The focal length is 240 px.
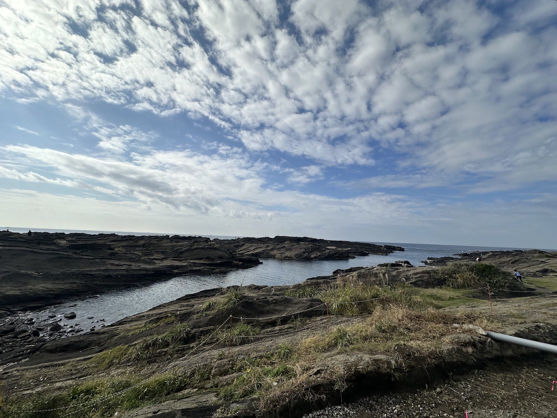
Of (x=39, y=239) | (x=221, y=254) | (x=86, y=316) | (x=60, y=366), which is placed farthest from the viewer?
(x=221, y=254)

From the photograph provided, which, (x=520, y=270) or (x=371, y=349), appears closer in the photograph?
(x=371, y=349)

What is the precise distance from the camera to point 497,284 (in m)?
17.1

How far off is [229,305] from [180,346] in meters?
3.06

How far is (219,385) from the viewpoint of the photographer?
6.60 meters

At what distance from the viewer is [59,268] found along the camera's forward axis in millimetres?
30203

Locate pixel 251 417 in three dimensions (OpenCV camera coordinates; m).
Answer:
(-0.56, 4.32, 4.94)

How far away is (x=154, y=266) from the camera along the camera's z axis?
132 ft

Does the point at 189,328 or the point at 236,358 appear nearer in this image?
the point at 236,358

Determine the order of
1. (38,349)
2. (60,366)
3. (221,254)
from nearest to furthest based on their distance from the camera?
(60,366) → (38,349) → (221,254)

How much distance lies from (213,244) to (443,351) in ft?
232

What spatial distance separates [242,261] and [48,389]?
4793 cm

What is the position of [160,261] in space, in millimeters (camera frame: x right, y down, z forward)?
(-22809, 10172, 46094)

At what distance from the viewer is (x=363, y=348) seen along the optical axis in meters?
6.84

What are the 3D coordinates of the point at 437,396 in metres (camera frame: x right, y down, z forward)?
(3.49, 4.09, 5.22)

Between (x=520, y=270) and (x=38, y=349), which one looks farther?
(x=520, y=270)

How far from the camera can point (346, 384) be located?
530 centimetres

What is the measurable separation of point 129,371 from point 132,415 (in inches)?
182

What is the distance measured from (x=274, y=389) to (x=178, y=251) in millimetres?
55153

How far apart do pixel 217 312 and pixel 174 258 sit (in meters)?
43.2

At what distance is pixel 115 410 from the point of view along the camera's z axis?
20.2ft

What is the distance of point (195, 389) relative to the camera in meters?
6.58

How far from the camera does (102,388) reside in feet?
24.7
